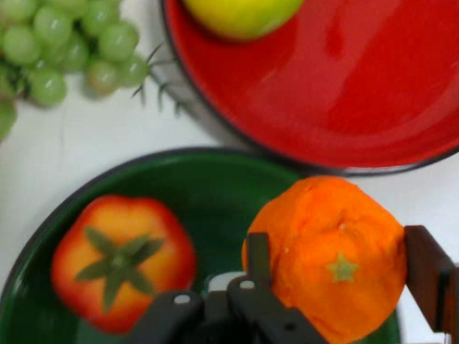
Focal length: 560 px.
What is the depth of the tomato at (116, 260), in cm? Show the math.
Actual span ~ 7.1 cm
Endpoints: (62, 300), (176, 219)
Span in the image = sqrt((176 - 62)**2 + (300 - 219)**2) = 140 px
Depth = focal length * actual span / span in the image = 560 * 7.1 / 140 = 28.4 cm
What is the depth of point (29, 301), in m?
0.309
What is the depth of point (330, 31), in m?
0.378
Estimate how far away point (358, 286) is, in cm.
18.4
